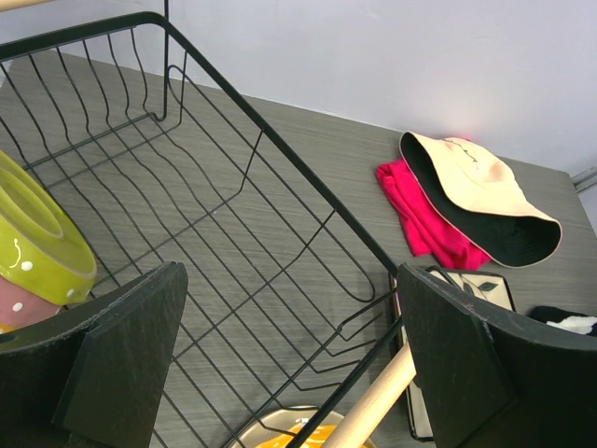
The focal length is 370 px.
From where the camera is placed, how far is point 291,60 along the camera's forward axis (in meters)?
0.547

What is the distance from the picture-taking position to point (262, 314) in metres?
0.452

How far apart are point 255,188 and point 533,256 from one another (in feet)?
1.632

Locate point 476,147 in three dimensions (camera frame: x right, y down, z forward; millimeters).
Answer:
(336, -148, 692)

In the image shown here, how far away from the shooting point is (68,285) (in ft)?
0.959

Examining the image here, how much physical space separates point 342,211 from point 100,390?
29.2cm

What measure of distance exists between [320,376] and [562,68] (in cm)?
60.8

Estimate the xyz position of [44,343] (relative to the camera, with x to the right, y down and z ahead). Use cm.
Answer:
(-4.8, 2.2, 6.8)

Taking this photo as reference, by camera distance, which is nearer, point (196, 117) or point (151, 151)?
point (151, 151)

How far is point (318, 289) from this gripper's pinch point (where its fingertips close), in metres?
0.355

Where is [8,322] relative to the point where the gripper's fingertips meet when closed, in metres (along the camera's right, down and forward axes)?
(-0.205, 0.051, 0.110)

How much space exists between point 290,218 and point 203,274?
154 millimetres

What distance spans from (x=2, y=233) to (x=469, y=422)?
0.291 m

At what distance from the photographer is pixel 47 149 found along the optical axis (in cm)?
44.2

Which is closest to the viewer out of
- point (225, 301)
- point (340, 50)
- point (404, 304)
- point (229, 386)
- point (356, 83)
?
point (404, 304)

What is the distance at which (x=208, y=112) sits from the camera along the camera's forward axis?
56.0 centimetres

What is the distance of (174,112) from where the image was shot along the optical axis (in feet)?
1.767

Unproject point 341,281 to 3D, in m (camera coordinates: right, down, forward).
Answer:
(0.059, 0.078, 0.515)

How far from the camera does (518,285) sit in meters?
0.635

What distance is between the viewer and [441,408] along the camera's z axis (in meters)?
0.105

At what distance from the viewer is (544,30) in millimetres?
521

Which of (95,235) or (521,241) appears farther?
(521,241)

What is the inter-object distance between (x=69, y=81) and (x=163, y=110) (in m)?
0.128

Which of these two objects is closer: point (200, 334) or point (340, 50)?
point (200, 334)

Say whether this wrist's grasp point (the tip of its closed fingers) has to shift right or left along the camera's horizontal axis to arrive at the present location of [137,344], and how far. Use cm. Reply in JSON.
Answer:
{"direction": "left", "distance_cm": 4.3}

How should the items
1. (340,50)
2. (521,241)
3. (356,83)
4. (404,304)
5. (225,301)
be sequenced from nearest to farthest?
(404,304)
(225,301)
(340,50)
(356,83)
(521,241)

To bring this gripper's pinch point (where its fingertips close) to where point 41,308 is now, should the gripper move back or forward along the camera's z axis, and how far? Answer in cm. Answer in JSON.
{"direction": "forward", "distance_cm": 13.1}
